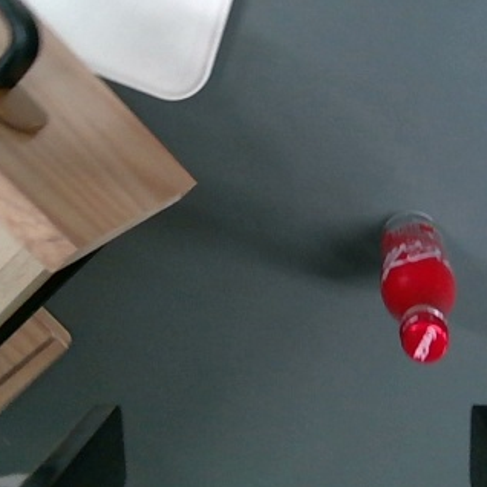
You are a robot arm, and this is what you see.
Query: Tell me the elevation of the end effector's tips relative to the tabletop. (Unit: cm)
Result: About 36.2 centimeters.
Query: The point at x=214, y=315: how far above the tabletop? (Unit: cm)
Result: About 0.0 centimeters.
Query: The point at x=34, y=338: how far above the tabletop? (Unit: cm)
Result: About 3.8 centimeters.
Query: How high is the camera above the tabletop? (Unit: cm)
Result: About 49.5 centimeters.
